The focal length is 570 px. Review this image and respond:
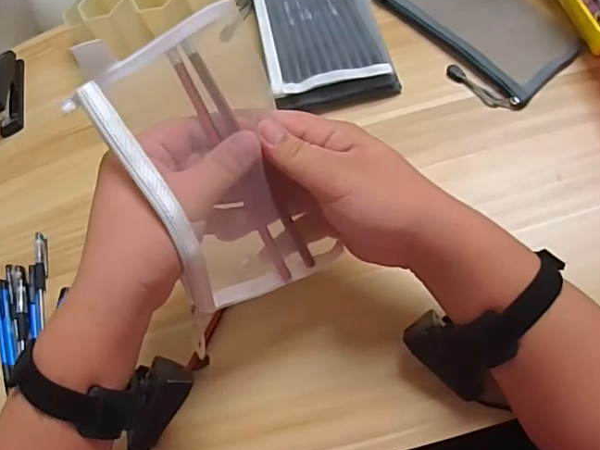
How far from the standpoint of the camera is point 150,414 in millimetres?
360

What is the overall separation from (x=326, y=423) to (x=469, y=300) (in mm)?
154

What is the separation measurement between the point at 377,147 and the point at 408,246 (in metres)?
0.065

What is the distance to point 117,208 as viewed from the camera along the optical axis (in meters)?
0.324

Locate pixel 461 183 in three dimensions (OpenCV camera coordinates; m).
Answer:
(0.142, -0.038, 0.487)

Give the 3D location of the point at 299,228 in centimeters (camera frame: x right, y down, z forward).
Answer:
(0.0, 0.3, 40.5)

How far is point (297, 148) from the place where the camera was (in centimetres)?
36.2

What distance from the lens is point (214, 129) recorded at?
36.9cm

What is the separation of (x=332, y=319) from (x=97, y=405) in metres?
0.205

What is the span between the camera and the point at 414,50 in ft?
1.822

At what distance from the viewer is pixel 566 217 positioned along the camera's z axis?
0.463m

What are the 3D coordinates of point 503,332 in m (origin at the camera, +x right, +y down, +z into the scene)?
(0.132, 0.067, 0.347)

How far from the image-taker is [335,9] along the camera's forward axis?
0.553 m

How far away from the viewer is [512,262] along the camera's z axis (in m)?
0.345

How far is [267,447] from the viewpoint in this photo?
420 mm
